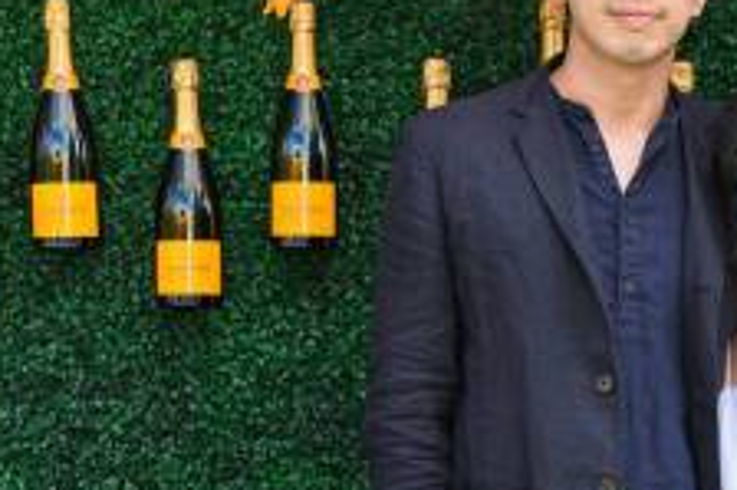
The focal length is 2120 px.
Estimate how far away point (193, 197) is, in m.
3.018
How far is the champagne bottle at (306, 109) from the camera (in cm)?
302.0
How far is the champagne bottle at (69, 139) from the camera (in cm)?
299.4
